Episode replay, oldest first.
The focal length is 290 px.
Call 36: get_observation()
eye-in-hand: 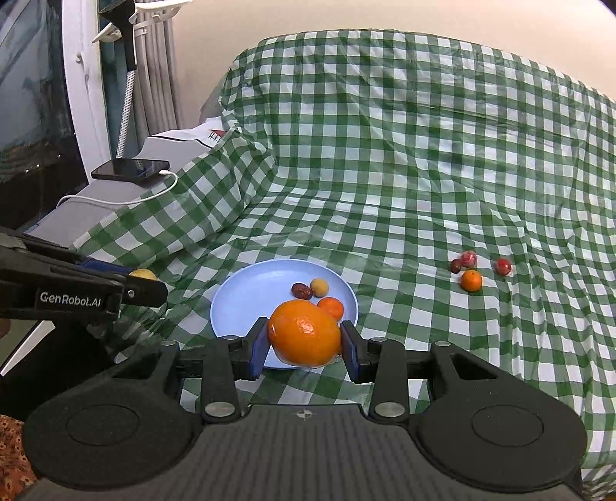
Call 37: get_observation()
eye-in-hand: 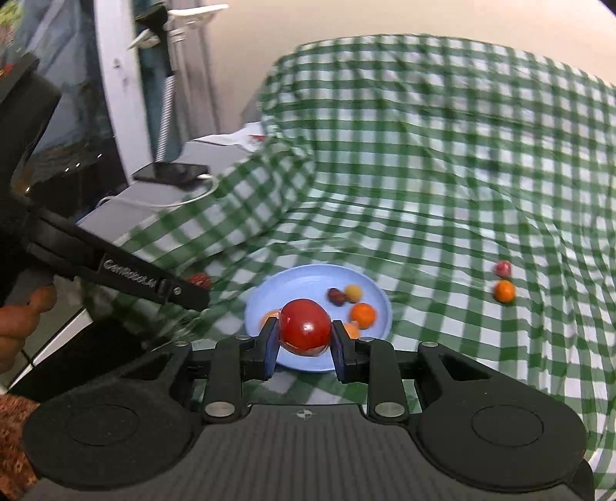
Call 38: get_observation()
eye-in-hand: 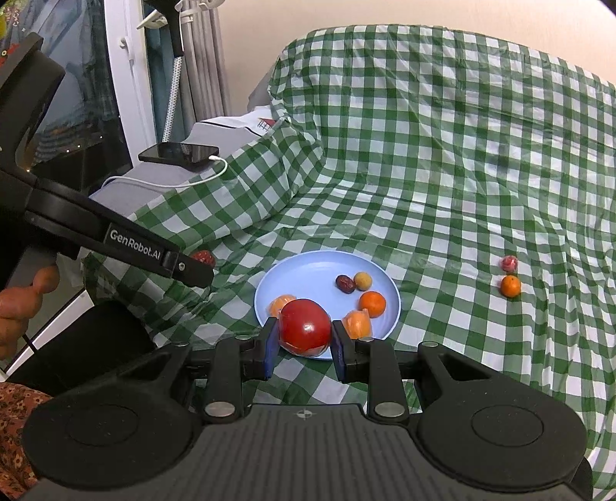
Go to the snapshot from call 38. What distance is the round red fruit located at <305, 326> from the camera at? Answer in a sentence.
In camera coordinates, the round red fruit located at <305, 326> has a depth of 0.128 m.
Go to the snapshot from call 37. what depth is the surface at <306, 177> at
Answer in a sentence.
The z-distance from the camera to the surface at <306, 177> is 0.732 m.
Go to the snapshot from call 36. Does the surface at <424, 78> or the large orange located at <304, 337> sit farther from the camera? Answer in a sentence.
For the surface at <424, 78> versus the large orange located at <304, 337>, the deeper object is the surface at <424, 78>.
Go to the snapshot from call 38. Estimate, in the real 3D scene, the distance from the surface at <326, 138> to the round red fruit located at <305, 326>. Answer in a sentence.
Measured point to point, the surface at <326, 138> and the round red fruit located at <305, 326> are 0.690 m apart.
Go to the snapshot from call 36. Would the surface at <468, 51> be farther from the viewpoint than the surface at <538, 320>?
Yes
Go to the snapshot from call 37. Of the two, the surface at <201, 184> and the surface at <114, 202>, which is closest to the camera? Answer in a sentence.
The nearer to the camera, of the surface at <201, 184> and the surface at <114, 202>, is the surface at <114, 202>.
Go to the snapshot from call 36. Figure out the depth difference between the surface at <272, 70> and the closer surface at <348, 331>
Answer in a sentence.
Seen from the camera, the surface at <272, 70> lies further off than the surface at <348, 331> by about 0.534 m.
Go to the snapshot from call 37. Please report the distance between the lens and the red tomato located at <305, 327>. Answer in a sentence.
The red tomato located at <305, 327> has a depth from the camera of 0.127 m.
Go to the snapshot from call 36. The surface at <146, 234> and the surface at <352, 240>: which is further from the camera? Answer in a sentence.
Of the surface at <146, 234> and the surface at <352, 240>, the one with the larger depth is the surface at <352, 240>.
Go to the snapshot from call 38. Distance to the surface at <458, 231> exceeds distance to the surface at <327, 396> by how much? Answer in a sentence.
Measured from the camera, the surface at <458, 231> sits behind the surface at <327, 396> by 0.228 m.
